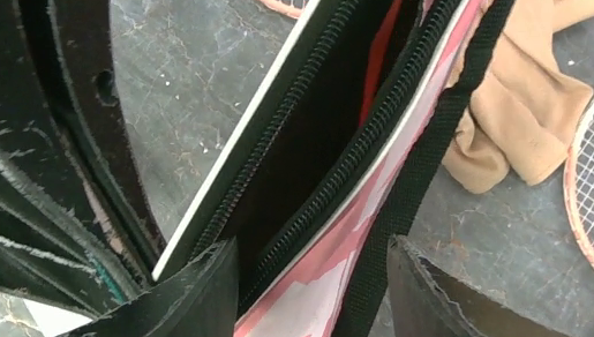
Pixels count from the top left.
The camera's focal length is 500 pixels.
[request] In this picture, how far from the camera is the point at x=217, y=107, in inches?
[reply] approximately 15.2 in
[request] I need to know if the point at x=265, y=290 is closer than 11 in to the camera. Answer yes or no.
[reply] yes
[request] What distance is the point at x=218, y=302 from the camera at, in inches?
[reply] approximately 4.3 in
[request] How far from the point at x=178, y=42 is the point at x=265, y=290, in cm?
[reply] approximately 29.7 cm
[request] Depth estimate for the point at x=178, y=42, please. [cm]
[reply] approximately 39.7 cm
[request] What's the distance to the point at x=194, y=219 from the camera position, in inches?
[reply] approximately 5.4 in
